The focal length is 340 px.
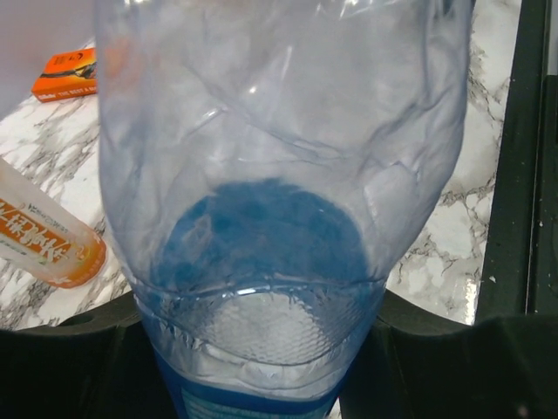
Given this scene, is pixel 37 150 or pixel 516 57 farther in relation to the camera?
pixel 37 150

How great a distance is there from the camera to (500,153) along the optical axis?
345 millimetres

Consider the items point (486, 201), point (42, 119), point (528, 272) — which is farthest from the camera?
point (42, 119)

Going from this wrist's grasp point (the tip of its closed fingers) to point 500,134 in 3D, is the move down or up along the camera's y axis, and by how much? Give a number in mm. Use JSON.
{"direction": "up", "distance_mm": 101}

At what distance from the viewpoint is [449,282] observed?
28.2 cm

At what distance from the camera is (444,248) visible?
29.9 centimetres

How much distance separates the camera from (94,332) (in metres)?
0.063

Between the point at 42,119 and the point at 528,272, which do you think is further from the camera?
the point at 42,119

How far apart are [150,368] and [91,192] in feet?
1.299

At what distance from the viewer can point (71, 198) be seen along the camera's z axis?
0.417 metres

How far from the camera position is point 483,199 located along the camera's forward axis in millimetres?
317

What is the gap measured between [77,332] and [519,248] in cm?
33.4

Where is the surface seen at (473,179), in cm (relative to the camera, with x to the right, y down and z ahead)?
(18.7, -3.3, 33.0)

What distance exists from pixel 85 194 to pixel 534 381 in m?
0.469

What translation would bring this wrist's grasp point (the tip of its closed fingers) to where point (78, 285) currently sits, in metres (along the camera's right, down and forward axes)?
(-0.195, 0.053, 0.188)

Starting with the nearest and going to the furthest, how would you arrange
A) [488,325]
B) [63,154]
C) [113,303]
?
[488,325], [113,303], [63,154]

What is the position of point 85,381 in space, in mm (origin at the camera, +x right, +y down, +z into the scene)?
(-33, 28, 57)

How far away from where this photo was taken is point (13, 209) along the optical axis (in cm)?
25.7

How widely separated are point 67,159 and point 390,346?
0.515m

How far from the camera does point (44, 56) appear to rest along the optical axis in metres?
0.586

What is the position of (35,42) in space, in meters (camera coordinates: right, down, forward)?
(-0.414, -0.288, 0.569)

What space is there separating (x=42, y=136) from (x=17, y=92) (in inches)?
5.41

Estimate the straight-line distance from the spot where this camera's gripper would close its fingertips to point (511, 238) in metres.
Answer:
0.255

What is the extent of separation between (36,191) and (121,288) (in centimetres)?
11.7

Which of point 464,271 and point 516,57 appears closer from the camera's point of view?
point 464,271

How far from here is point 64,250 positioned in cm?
30.5

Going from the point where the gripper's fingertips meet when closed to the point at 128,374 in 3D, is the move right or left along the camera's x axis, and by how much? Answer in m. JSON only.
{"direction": "left", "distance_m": 0.025}
